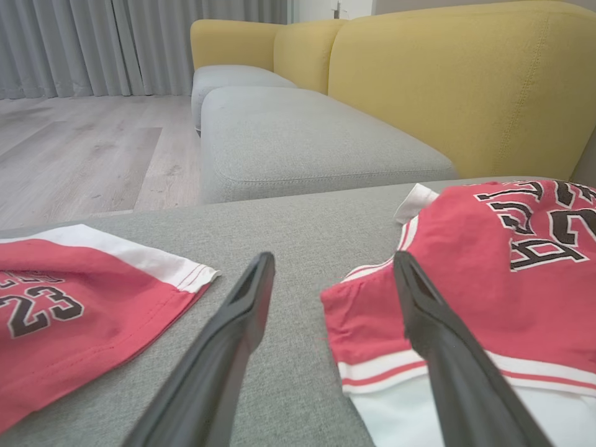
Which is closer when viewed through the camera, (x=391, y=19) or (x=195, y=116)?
(x=391, y=19)

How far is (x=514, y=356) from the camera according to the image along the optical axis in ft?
0.546

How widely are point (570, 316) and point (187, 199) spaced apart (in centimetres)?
121.0

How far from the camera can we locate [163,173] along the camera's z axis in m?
1.441

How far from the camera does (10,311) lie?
0.159 m

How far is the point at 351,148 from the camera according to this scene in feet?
2.136

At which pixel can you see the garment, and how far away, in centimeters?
(525,292), 19.0 centimeters

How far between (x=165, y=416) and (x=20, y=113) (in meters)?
3.199

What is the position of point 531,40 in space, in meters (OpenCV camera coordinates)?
(0.458, -0.365, 0.546)

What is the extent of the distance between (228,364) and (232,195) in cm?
49.9

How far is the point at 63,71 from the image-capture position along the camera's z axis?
2.960m

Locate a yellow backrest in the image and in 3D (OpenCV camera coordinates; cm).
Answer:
[463,94], at (39.9, -31.5, 69.9)

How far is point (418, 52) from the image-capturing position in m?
0.855

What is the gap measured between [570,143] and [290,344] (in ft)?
2.757

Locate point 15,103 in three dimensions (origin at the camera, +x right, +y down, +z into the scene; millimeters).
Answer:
(-2357, -1001, 2715)

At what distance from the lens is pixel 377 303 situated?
7.30 inches

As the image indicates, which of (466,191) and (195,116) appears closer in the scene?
(466,191)

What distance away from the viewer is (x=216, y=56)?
2.488 m

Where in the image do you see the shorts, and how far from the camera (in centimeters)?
(28, 323), 16.2 centimeters

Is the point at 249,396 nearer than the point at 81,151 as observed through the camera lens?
Yes
